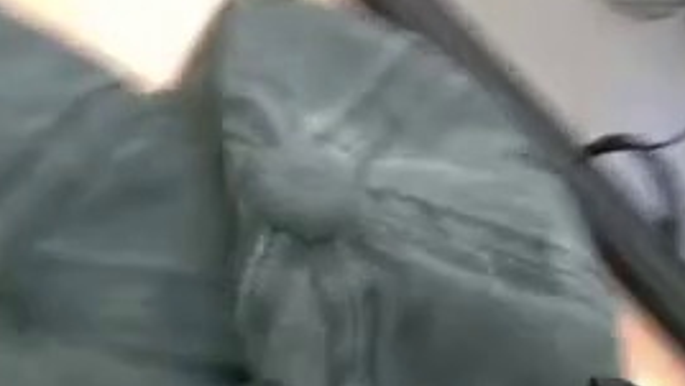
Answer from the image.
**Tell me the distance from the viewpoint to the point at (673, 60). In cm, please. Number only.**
206.5

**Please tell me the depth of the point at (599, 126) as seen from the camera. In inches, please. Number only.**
71.5

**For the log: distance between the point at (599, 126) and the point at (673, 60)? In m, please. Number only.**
0.403

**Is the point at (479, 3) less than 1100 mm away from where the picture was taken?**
Nope.

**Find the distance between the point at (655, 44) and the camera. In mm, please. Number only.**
2071

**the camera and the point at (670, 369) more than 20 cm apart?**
Yep.

